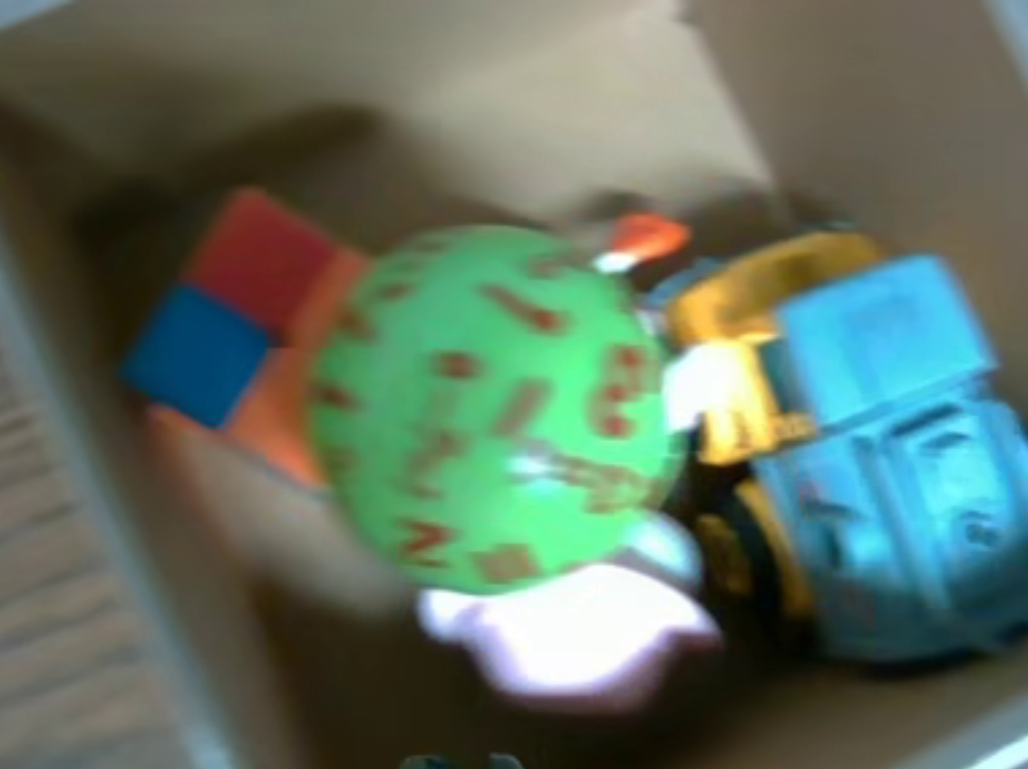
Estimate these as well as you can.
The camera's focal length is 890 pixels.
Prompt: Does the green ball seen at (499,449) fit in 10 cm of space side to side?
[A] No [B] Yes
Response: [B] Yes

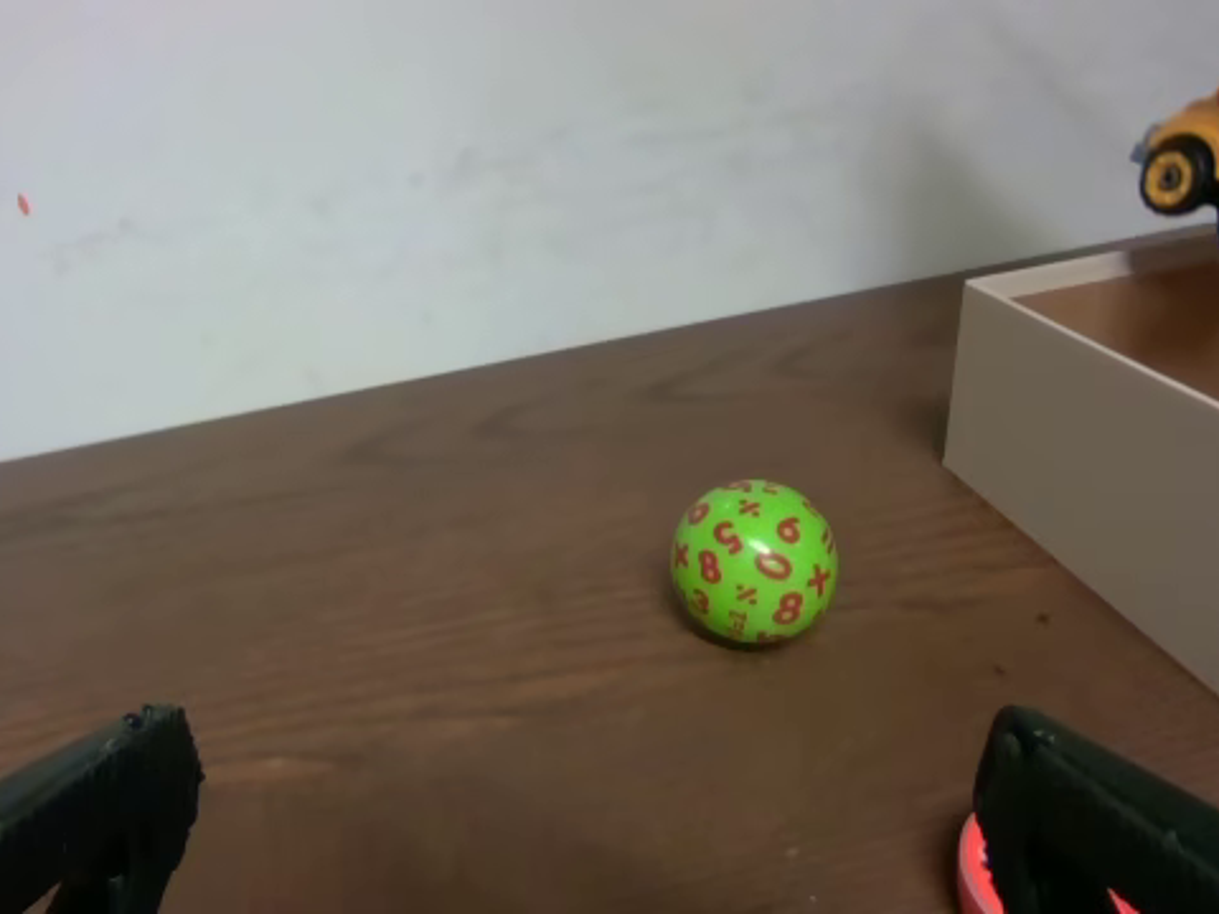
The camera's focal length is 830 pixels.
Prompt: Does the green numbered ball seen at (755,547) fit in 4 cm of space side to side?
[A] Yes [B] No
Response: [B] No

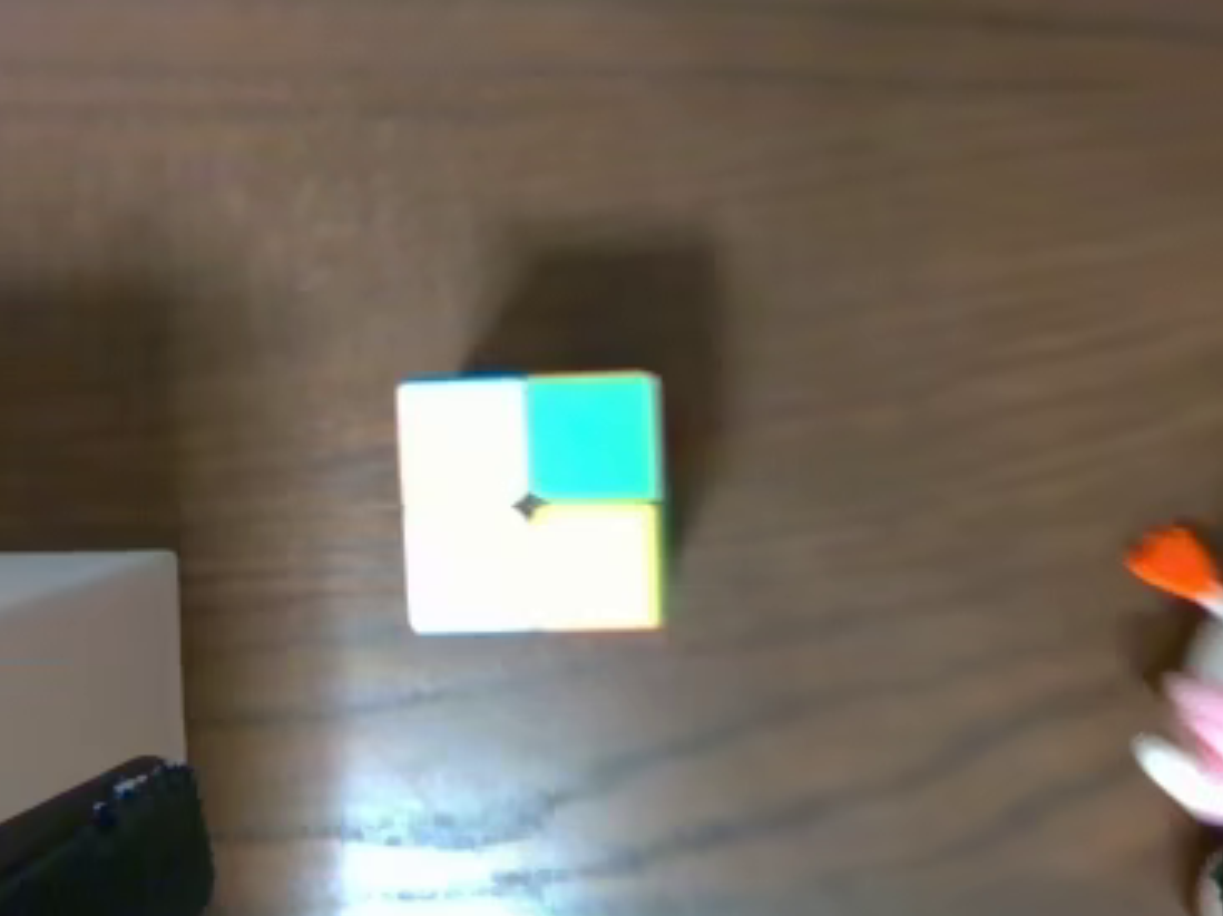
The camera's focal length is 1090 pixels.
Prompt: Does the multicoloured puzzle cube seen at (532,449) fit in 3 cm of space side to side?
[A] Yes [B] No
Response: [B] No

